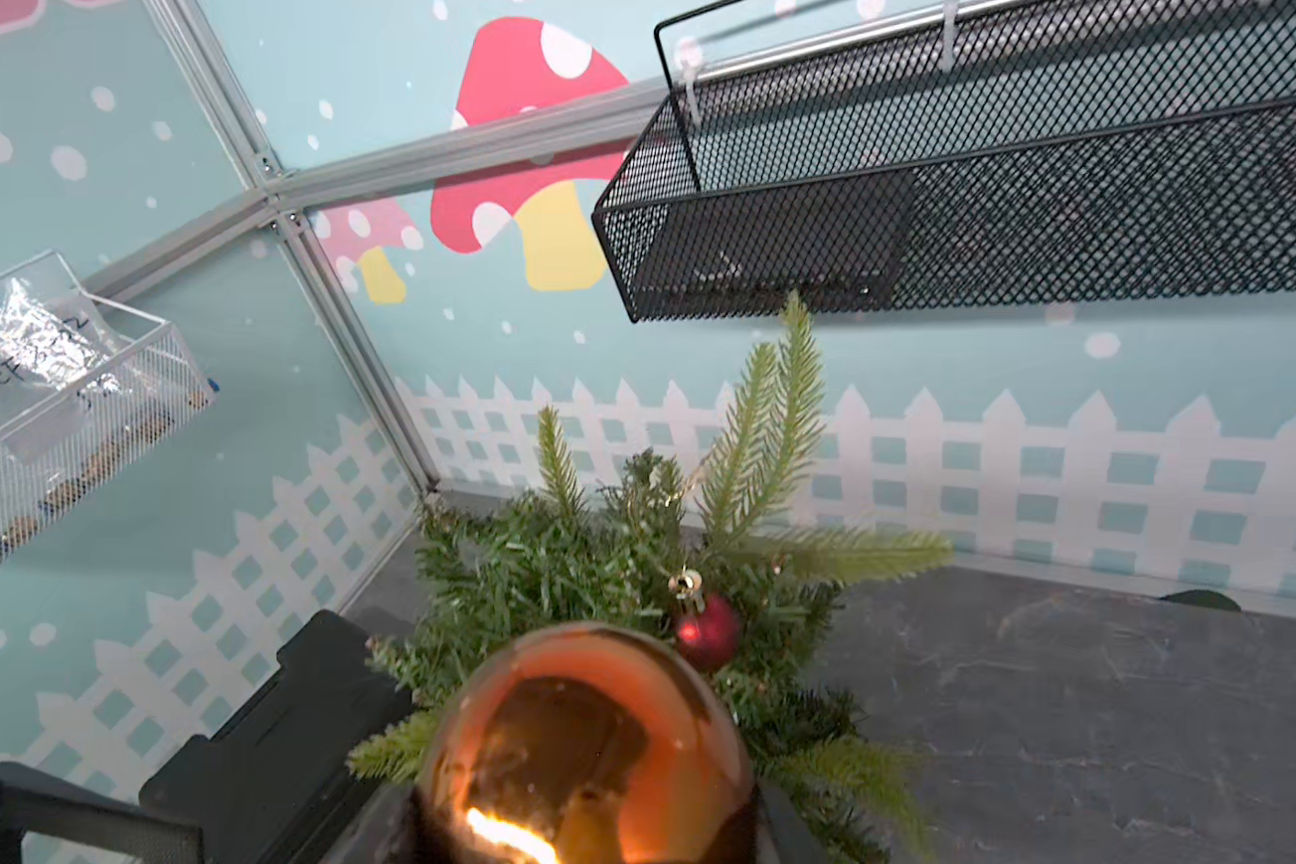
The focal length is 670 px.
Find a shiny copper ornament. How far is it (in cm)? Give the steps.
Position in the image: (581, 792)
Edge pixels: (425, 847), (752, 810)
Size in the image = sqrt((752 - 425)**2 + (847 - 810)**2) = 329 px
Actual size ~ 4.1 cm
Distance from the camera = focal length * actual size / size in the image = 670 * 4.1 / 329 = 8.3 cm
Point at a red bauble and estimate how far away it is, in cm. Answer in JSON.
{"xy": [708, 631], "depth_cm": 22.9}
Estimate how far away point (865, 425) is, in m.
0.64
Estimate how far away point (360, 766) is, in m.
0.23
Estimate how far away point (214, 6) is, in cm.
70.8
